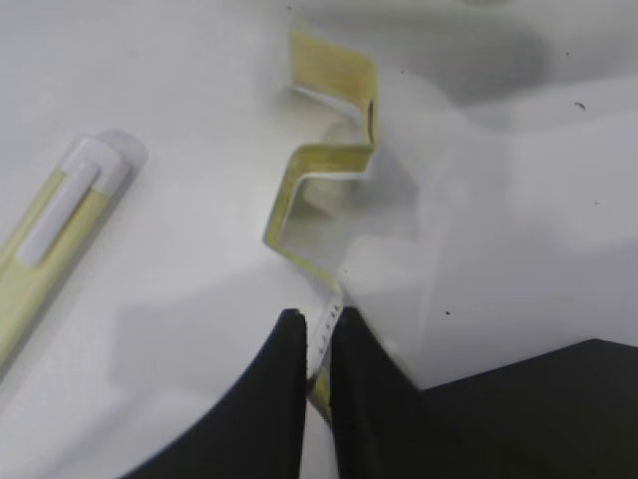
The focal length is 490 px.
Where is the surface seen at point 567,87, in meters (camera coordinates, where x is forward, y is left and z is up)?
(0.176, -0.088, 0.048)

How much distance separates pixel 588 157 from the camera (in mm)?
175

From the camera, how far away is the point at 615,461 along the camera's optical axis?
9.1 cm

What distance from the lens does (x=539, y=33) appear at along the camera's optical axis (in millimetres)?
177

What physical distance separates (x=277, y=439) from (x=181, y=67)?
118 mm

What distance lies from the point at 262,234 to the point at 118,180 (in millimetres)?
44

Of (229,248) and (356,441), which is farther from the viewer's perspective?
(229,248)

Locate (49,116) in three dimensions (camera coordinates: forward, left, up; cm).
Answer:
(14.1, 7.8, 3.0)

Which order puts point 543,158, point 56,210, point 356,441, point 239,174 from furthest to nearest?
point 543,158 → point 239,174 → point 56,210 → point 356,441

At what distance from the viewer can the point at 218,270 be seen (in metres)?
0.146

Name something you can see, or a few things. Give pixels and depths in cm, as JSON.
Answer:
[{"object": "yellow knife", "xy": [50, 250], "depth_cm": 12.8}, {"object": "waste paper", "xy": [324, 171], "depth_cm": 15.5}]

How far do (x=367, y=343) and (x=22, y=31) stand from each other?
5.18 inches

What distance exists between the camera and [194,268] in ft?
0.476

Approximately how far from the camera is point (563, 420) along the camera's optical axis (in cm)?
11.2

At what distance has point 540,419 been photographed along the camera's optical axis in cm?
11.5

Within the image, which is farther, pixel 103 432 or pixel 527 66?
pixel 527 66

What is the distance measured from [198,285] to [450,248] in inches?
3.19

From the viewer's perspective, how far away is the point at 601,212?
0.569ft
